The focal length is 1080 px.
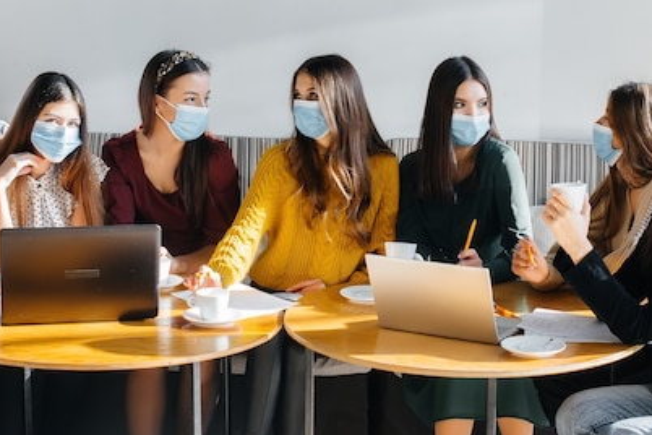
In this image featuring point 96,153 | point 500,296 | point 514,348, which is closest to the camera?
point 514,348

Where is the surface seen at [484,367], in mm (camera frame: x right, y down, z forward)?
(313, 296, 2137)

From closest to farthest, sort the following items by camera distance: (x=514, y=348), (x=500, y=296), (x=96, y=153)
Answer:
1. (x=514, y=348)
2. (x=500, y=296)
3. (x=96, y=153)

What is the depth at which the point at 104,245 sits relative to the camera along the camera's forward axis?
2.34 m

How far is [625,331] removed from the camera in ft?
7.45

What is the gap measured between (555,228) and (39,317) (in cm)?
115

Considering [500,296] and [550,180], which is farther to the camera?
[550,180]

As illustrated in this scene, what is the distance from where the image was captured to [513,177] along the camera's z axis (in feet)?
9.75

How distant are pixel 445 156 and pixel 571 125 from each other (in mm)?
1244

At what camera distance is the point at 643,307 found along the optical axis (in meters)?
2.31

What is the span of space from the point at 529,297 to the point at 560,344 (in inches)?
18.4

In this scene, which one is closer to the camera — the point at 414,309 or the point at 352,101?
the point at 414,309

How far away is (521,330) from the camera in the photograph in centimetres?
240

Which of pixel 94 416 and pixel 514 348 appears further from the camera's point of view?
pixel 94 416

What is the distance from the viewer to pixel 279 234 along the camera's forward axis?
9.88ft

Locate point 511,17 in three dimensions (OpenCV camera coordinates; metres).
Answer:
(0.70, -0.75, 4.01)

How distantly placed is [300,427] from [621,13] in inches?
83.1

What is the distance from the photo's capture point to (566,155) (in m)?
3.78

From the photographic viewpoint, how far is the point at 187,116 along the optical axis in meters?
3.02

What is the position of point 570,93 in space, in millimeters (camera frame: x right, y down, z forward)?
(927, -471, 4054)

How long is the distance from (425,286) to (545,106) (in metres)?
1.97

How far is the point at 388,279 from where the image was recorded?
7.64ft

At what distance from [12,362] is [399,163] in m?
1.45
